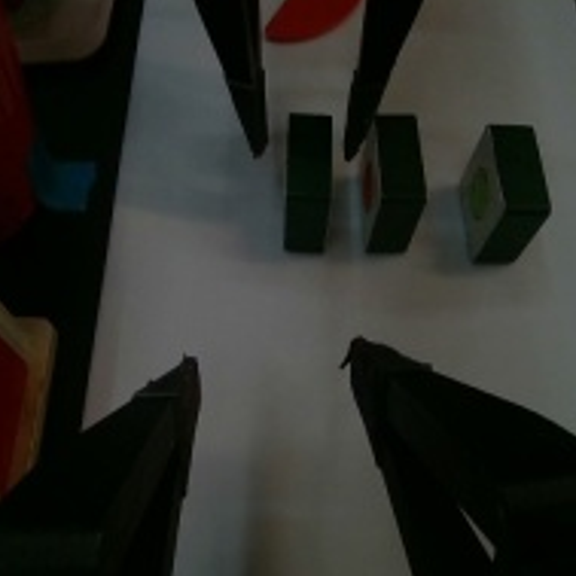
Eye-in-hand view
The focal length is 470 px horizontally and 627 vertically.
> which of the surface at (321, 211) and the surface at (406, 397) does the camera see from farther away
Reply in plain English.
The surface at (321, 211).
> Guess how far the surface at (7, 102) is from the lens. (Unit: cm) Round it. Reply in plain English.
Around 18 cm.
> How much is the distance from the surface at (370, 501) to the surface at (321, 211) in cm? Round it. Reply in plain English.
I'd say 9 cm.
